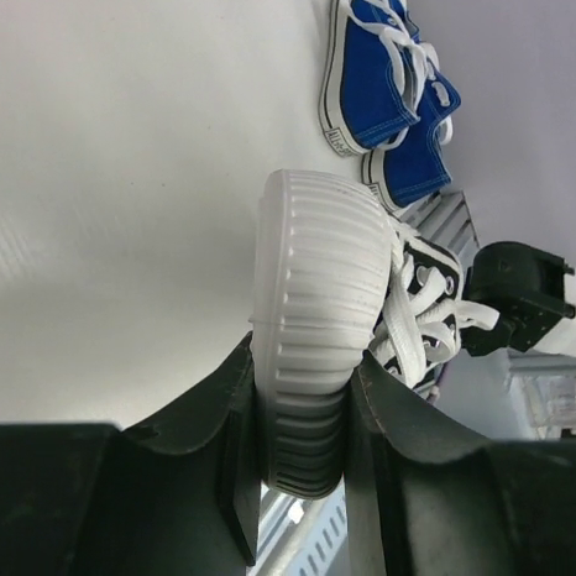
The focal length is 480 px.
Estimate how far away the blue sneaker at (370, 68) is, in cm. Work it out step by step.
True size ≈ 8.9 cm
Endpoints: (327, 64), (423, 75)
Apparent size = sqrt((423 - 327)^2 + (75 - 64)^2) = 97 px
Distance = focal length * true size / apparent size = 480 * 8.9 / 97 = 44.0 cm
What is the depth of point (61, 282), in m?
0.23
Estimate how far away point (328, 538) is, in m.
0.35
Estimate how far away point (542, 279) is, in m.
0.38
